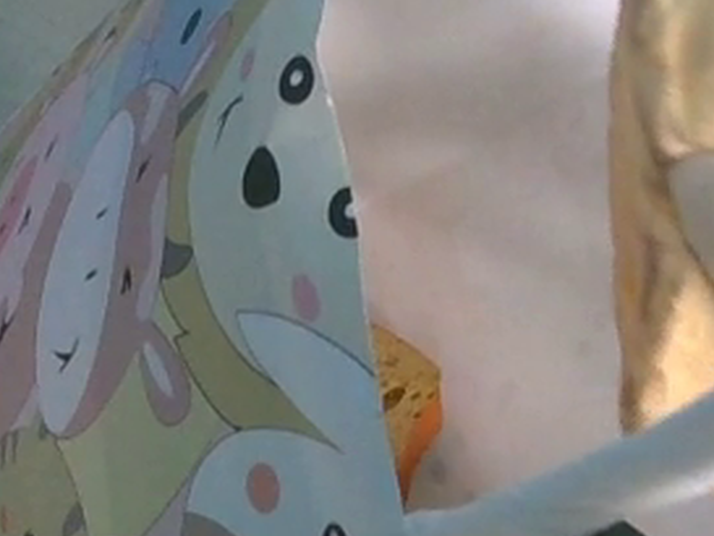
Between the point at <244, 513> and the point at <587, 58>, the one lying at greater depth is the point at <587, 58>.
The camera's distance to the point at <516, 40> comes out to 9.3 inches.
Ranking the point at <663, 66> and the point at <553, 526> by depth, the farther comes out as the point at <663, 66>.
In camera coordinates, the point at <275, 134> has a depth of 4.3 inches.
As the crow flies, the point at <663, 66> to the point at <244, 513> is 2.6 inches.
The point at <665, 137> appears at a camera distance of 4.4 inches.
